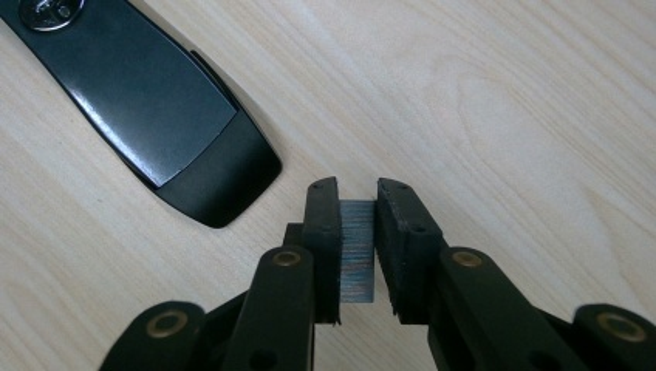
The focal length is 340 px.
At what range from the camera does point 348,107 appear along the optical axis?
0.142 m

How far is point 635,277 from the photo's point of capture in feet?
0.452

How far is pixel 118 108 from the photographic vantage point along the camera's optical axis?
0.418 feet

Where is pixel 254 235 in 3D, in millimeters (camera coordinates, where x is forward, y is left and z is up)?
(140, 30, -21)

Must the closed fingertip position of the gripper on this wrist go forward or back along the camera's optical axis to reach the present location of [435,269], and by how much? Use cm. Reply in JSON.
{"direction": "back", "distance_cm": 3.8}

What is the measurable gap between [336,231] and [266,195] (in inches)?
2.81

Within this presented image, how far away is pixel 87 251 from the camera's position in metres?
0.141

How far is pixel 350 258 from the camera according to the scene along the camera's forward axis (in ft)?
0.334

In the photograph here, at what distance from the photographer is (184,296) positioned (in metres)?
0.140

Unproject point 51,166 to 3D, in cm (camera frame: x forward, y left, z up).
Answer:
(14.3, 11.8, 0.9)

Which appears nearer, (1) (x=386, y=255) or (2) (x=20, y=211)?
(1) (x=386, y=255)

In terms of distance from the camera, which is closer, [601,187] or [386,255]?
[386,255]

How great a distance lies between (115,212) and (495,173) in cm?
16.1

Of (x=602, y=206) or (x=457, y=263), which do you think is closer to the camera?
(x=457, y=263)

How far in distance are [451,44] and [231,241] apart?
12.5cm

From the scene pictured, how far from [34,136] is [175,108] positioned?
0.070 metres

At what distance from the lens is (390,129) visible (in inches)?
5.56

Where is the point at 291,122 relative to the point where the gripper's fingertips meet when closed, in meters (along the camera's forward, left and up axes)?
(0.030, 0.024, 0.035)

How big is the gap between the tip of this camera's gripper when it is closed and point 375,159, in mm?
36

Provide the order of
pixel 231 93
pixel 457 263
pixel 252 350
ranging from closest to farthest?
1. pixel 252 350
2. pixel 457 263
3. pixel 231 93

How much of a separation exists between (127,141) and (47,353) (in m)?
0.098

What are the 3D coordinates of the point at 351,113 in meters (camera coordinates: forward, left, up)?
(0.142, -0.011, 0.031)

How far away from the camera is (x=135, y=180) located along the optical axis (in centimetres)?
14.2

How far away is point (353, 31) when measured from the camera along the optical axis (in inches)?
5.63

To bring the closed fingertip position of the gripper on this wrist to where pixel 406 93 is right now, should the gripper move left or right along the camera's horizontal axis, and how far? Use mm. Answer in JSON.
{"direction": "right", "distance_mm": 25}

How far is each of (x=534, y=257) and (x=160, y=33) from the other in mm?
175

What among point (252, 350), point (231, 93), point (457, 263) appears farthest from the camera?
point (231, 93)
